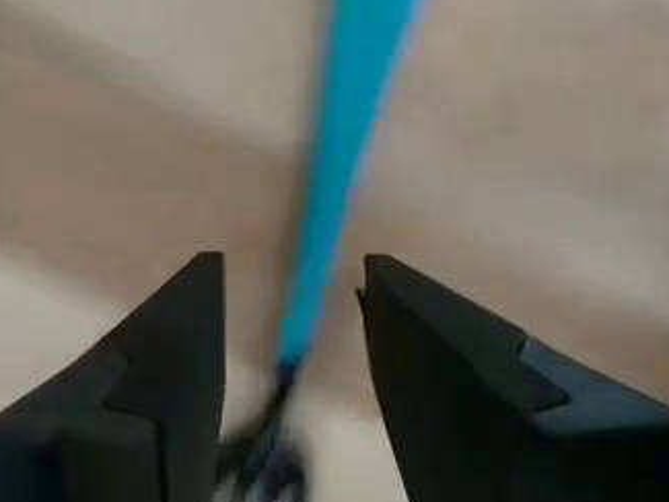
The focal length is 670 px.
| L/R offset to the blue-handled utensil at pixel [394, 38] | Right by 12 millimetres. |
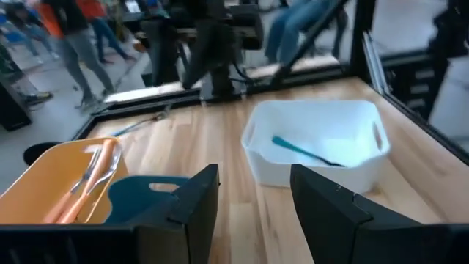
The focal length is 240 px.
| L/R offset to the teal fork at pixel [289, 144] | Right by 88 millimetres. |
